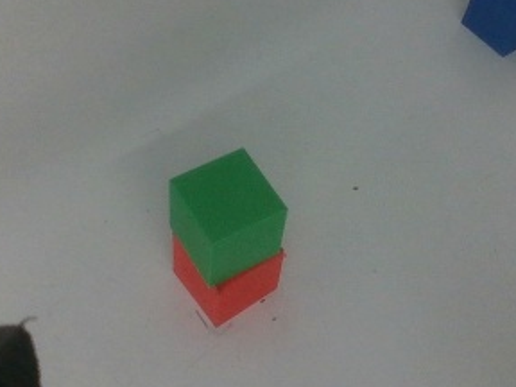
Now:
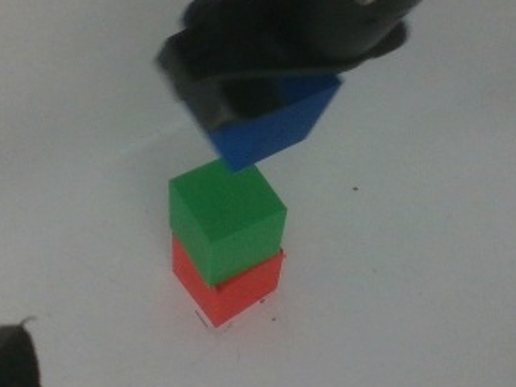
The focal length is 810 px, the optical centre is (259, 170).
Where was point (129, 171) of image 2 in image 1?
[130, 170]
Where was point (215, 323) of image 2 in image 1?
[216, 323]
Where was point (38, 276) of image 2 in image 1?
[38, 276]
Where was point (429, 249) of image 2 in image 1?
[429, 250]
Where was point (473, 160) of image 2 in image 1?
[474, 160]
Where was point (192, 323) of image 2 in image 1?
[192, 323]
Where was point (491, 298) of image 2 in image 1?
[492, 298]
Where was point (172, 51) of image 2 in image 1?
moved
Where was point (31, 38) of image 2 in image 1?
[31, 37]
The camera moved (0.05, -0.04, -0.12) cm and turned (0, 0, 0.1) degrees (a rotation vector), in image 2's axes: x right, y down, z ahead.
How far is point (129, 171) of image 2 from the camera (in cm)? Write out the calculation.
In image 1: (130, 170)
Lens distortion: small
Without the rotation = (130, 170) rotated by (0, 0, -0.1) degrees = (130, 170)
Disparity in x = 130 - 129 = 1 px, too small to triangulate
Depth ≈ 60.6 cm
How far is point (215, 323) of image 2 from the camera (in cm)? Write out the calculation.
In image 1: (216, 323)
Lens distortion: small
Without the rotation = (216, 323) rotated by (0, 0, -0.1) degrees = (216, 323)
Disparity in x = 216 - 215 = 1 px, too small to triangulate
Depth ≈ 52.9 cm
